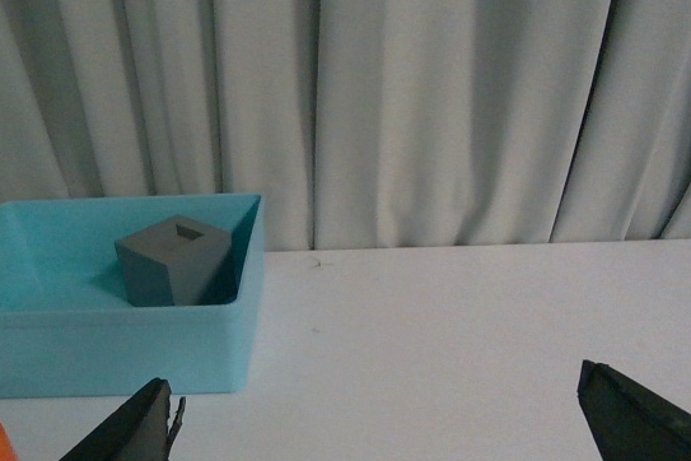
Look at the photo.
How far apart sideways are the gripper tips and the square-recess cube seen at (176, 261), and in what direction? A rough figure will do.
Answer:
left by 6 in
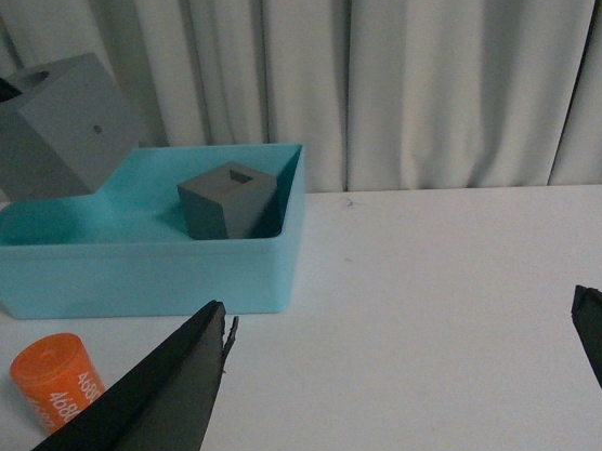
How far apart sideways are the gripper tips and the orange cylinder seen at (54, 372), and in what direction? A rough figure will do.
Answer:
left by 9 in
